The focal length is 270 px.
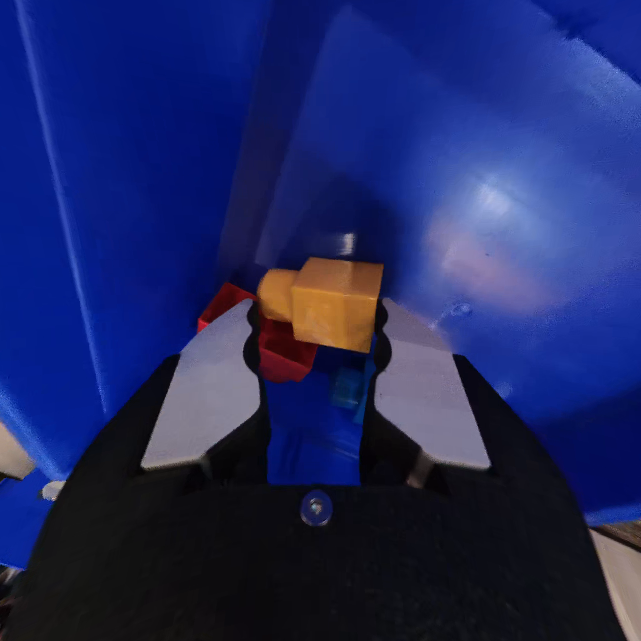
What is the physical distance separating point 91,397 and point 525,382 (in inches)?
9.01

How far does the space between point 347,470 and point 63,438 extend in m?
0.14

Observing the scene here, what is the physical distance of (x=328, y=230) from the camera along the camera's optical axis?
0.13 metres

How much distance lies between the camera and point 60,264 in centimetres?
6.7

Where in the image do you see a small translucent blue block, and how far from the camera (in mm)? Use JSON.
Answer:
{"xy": [347, 388], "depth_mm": 162}

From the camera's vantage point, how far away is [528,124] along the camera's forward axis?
0.09m

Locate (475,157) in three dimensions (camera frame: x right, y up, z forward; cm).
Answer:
(5.9, 6.2, 10.2)

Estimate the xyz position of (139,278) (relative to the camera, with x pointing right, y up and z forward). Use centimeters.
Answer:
(-6.5, 1.5, 9.6)

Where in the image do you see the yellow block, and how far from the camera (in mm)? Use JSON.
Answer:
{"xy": [333, 305], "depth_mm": 117}

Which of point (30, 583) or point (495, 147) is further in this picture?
point (495, 147)

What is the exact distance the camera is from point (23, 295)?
0.202 ft

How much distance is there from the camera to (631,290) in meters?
0.12

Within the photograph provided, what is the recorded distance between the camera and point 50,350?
0.08 meters

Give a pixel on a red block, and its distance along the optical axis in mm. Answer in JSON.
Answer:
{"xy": [284, 357], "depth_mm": 143}

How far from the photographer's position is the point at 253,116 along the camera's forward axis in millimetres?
106

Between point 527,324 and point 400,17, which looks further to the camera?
point 527,324

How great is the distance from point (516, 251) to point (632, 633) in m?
2.68

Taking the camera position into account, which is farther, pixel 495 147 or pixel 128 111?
pixel 495 147

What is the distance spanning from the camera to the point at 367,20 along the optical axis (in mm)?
85

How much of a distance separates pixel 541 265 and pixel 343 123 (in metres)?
0.11

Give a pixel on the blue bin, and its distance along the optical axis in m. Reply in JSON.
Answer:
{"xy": [139, 208], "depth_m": 0.079}
